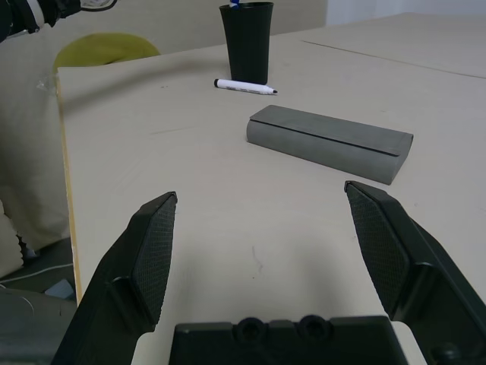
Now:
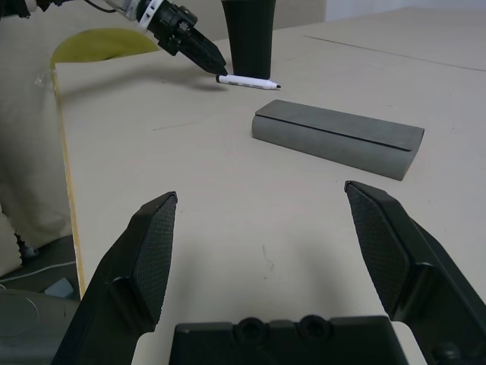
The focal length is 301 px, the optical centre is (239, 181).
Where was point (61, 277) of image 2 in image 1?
[62, 278]
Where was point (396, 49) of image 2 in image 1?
[393, 55]
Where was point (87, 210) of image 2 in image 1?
[85, 211]
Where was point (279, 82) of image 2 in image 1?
[276, 87]
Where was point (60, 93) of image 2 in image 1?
[62, 98]
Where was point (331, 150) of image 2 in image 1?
[323, 155]
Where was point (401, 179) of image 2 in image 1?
[389, 184]
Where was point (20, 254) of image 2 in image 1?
[21, 255]
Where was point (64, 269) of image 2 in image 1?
[64, 270]
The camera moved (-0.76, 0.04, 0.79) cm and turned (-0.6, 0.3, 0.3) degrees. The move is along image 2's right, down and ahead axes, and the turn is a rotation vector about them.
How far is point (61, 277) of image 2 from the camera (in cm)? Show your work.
In image 1: (62, 278)
Lens distortion: small
Corrected for the turn = (62, 278) rotated by (0.6, -0.3, -0.3) degrees = (61, 276)
Disparity in y = 276 − 277 = -1 px, too small to triangulate
Depth by eye ≈ 105.0 cm
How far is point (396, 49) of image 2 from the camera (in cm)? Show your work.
In image 1: (393, 55)
Lens distortion: small
Corrected for the turn = (393, 55) rotated by (0.6, -0.3, -0.3) degrees = (391, 51)
Disparity in x = 391 − 396 = -5 px, too small to triangulate
Depth by eye ≈ 59.6 cm
